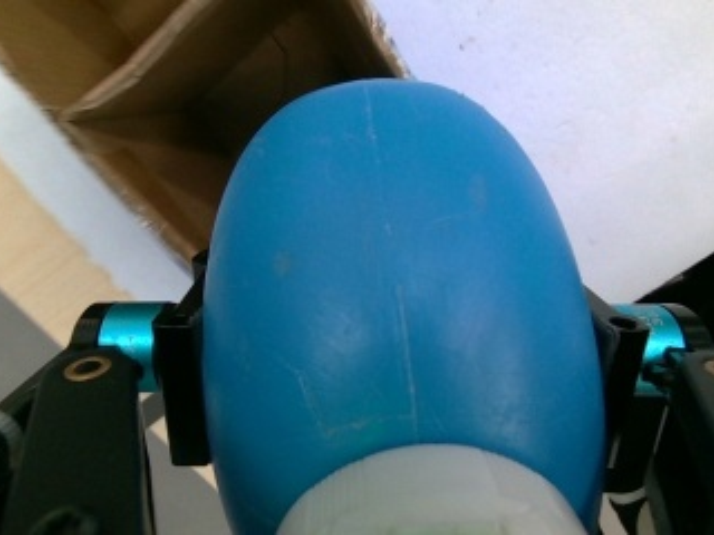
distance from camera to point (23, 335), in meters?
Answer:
Point (23, 335) sits about 1.040 m away.
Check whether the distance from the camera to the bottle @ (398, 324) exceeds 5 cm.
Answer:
yes
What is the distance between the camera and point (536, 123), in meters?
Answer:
Close to 0.317 m.
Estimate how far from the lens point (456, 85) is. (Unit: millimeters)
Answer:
The camera is 308 mm from point (456, 85).
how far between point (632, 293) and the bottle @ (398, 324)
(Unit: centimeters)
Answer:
I get 34.8 cm.
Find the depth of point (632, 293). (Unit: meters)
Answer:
It's about 0.357 m away.
